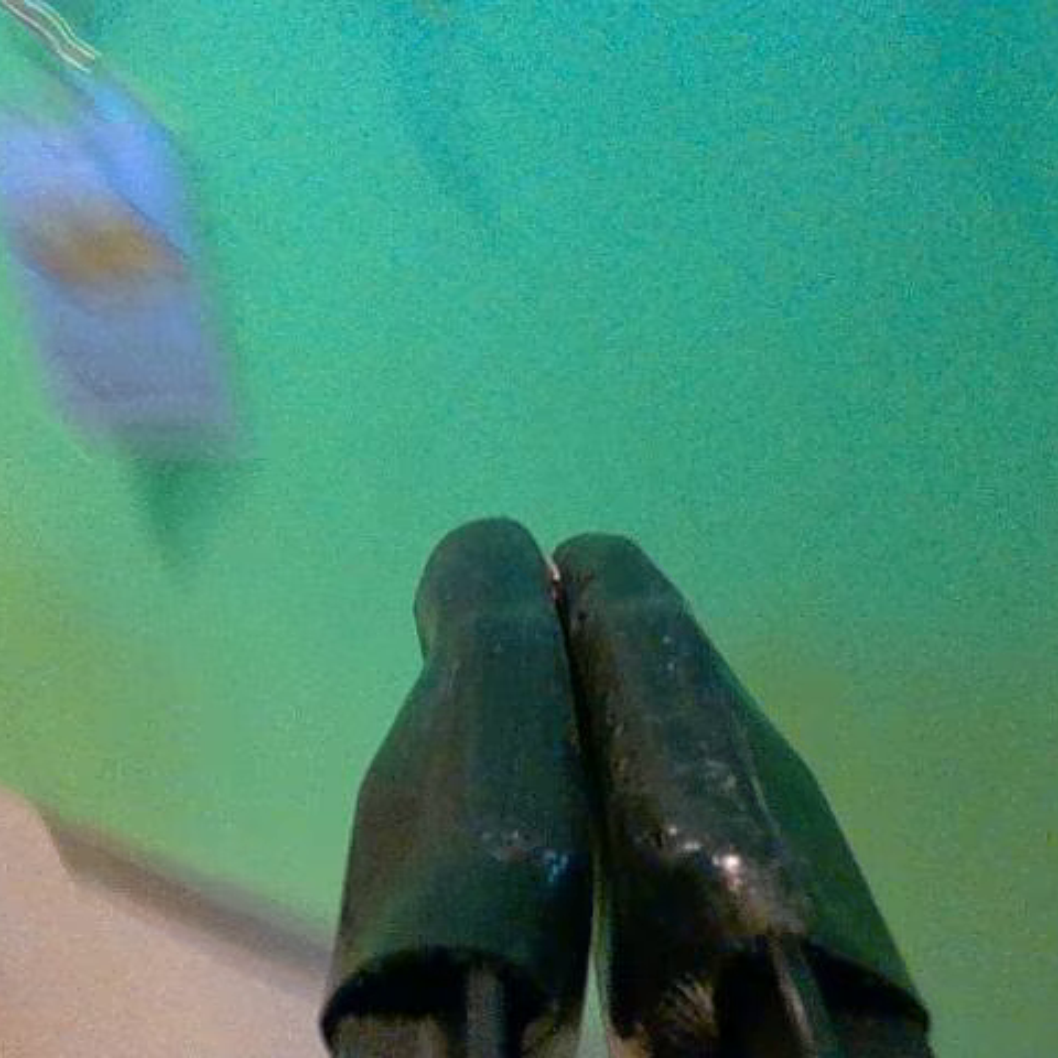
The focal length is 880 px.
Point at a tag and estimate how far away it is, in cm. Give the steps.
Position in the image: (89, 188)
Edge pixels: (65, 121), (168, 449)
Size in pixels = sqrt((168 - 65)^2 + (449 - 121)^2) = 344 px
Physical size ≈ 10.0 cm
Distance from the camera = focal length * physical size / size in pixels = 880 * 10.0 / 344 = 25.6 cm
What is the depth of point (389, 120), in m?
0.205
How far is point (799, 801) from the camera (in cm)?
6.2
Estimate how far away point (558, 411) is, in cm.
21.6
